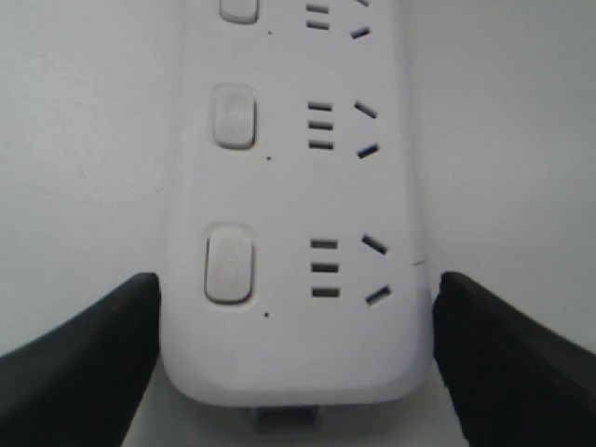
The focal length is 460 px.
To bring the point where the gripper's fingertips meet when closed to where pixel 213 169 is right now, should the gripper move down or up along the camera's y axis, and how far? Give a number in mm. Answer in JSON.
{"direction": "up", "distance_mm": 41}

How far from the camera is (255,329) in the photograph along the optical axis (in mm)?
114

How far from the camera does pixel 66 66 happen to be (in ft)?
0.499

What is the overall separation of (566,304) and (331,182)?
0.097 meters

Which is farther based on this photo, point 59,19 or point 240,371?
point 59,19

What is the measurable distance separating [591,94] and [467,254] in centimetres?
9.4

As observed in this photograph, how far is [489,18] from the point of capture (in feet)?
0.633

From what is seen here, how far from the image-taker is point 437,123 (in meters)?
0.172

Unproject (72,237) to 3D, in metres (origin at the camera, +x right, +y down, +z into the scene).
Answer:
(-0.066, 0.010, 0.136)

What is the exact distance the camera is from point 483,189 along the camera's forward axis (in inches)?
6.57

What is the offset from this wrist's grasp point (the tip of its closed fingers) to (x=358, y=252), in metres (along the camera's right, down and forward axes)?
(0.015, -0.018, 0.005)

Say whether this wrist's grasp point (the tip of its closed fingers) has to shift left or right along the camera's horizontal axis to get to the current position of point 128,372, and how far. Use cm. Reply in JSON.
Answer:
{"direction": "left", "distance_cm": 3.8}

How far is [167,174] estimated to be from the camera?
0.147 m

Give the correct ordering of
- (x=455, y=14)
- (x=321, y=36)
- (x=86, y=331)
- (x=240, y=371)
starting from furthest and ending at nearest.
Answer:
(x=455, y=14), (x=321, y=36), (x=240, y=371), (x=86, y=331)

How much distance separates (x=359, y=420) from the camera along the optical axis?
135mm

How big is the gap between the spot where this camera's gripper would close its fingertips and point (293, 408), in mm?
29

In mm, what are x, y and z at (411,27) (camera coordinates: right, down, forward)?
(46, -70, 184)

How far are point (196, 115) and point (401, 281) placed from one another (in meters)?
0.073

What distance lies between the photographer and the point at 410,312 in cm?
12.3

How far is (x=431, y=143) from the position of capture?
0.169 meters

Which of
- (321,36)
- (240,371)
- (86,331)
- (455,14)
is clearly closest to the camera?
(86,331)

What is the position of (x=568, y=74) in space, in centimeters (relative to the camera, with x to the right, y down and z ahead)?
(11.2, -5.3, 19.1)

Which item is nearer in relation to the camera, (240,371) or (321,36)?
(240,371)

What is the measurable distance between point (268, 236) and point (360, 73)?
60 mm

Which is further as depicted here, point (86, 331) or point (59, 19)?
point (59, 19)

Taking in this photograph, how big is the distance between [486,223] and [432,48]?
0.236 ft

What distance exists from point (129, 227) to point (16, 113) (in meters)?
0.051
